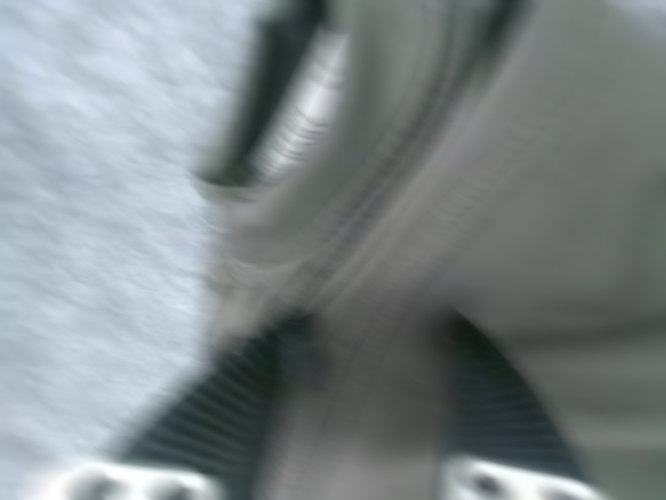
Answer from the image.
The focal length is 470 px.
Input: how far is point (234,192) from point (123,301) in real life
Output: Estimated: 0.050 m.
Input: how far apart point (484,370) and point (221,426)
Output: ~0.057 m
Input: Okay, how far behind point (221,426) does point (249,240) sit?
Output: About 0.025 m further away.
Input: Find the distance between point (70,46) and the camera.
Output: Its depth is about 0.105 m.
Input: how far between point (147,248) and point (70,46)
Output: 0.050 m
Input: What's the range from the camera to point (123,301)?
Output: 0.131 m.
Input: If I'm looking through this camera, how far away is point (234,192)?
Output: It's 0.110 m away.
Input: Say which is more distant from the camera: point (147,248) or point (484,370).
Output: point (147,248)
